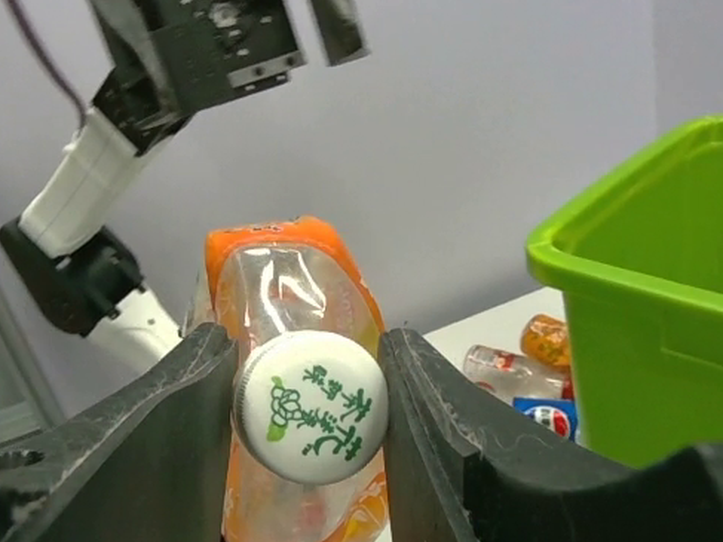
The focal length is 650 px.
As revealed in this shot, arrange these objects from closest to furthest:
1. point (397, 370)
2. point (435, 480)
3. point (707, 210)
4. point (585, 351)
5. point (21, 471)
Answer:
point (21, 471) < point (435, 480) < point (397, 370) < point (585, 351) < point (707, 210)

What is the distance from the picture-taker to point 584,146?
41.74 inches

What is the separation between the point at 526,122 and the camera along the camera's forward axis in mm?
1002

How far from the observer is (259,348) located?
0.426 feet

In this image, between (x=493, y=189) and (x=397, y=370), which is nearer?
(x=397, y=370)

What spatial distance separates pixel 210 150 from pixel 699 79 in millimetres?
726

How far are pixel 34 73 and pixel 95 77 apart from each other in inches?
2.69

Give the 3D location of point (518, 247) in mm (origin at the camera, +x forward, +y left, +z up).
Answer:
(1095, -261, 40)

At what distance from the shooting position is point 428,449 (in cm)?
9.0

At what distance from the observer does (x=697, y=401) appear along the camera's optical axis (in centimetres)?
40.1

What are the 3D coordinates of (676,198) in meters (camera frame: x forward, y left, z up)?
(0.573, -0.272, 0.063)

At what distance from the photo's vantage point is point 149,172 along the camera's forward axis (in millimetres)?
827

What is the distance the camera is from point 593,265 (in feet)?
1.341

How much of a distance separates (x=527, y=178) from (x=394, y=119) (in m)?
0.261

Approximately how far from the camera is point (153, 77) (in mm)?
325

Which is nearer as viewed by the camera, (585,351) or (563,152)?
(585,351)

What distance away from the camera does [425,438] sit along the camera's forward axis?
0.093m

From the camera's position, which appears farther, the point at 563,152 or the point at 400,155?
the point at 563,152

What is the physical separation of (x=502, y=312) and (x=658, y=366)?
0.641 metres

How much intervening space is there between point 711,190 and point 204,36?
47.2 cm

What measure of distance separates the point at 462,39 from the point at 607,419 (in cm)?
61.8

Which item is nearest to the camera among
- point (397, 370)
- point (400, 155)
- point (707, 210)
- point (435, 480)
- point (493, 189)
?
point (435, 480)

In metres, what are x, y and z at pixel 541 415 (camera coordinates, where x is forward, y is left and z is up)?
(0.767, -0.208, -0.167)
